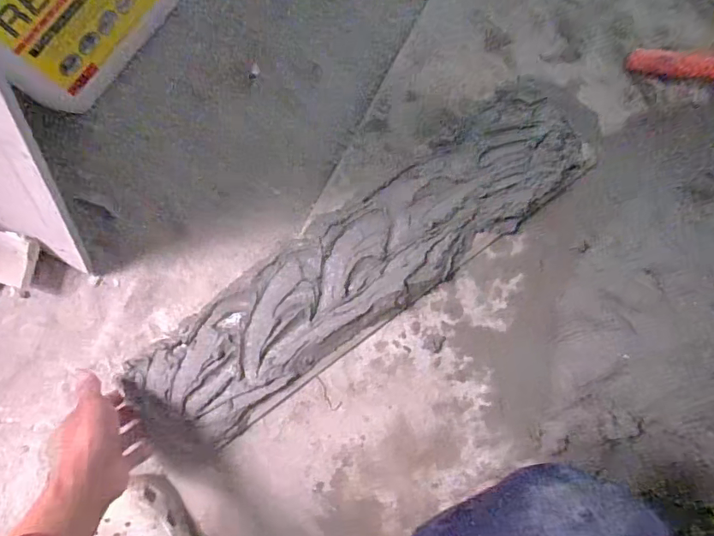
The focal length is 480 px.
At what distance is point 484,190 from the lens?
54.1cm

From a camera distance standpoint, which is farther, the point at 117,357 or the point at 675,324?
the point at 117,357

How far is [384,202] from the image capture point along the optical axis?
54.2 centimetres

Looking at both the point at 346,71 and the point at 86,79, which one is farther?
the point at 346,71

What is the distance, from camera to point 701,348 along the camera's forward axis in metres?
0.49

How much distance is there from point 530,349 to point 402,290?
0.531 feet

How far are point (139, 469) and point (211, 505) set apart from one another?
0.09 meters

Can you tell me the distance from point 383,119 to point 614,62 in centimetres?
27.9

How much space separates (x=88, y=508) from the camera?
15.58 inches

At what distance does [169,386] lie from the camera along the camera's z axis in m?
0.53

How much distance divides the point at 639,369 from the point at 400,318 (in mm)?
259

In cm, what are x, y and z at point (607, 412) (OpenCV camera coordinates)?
(27.1, 15.6, 52.3)

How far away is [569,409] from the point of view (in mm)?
534

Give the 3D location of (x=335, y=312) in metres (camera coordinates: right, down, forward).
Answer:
(-0.024, 0.049, 0.531)

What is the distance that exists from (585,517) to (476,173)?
39.4 centimetres

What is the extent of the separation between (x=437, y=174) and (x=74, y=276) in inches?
17.13

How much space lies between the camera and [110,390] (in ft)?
1.79

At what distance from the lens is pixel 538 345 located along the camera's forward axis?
54.5cm

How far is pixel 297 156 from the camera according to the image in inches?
22.55

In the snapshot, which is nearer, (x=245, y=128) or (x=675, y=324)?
(x=675, y=324)

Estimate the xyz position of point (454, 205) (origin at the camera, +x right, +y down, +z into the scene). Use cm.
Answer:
(10.8, -6.9, 53.6)
